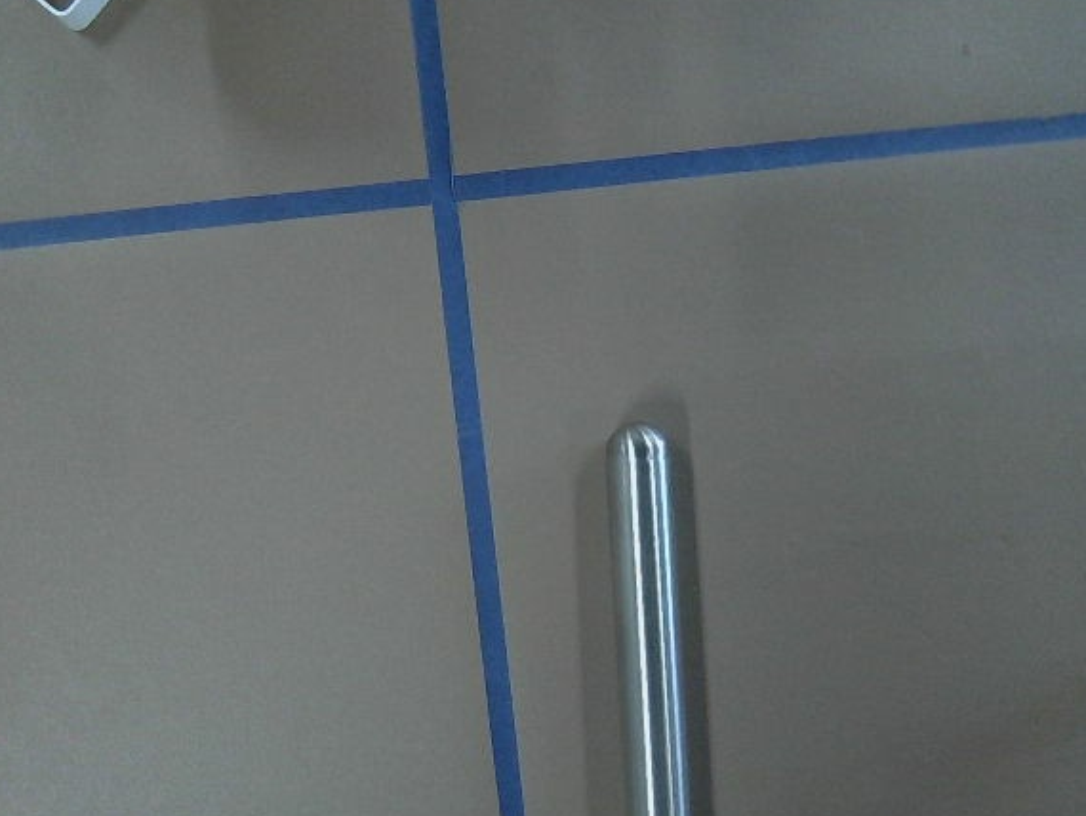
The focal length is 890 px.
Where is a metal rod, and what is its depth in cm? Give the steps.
Pixel: (637, 454)
Edges: (620, 659), (681, 655)
Size in pixels = √((681 - 620)² + (659 - 655)²) = 61 px
Physical size ≈ 2.3 cm
Depth = focal length · physical size / size in pixels = 890 · 2.3 / 61 = 33.6 cm
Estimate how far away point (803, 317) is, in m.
0.344
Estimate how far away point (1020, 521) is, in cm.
35.2
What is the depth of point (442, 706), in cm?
35.2
